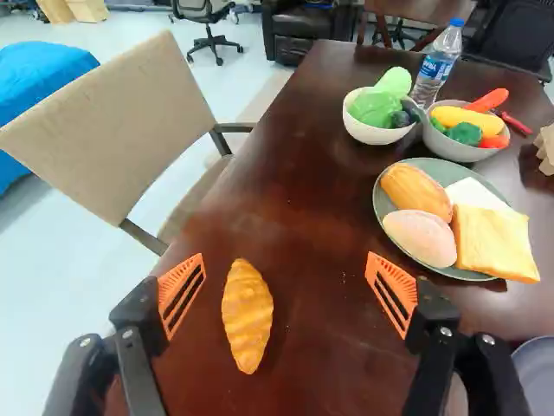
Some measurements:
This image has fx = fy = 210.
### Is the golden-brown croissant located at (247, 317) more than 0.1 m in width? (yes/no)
No

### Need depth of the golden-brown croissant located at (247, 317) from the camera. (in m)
Approximately 0.260 m.

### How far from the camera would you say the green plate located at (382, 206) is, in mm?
388 mm or so.

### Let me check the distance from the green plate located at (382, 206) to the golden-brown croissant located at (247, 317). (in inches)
That's roughly 11.9 in.

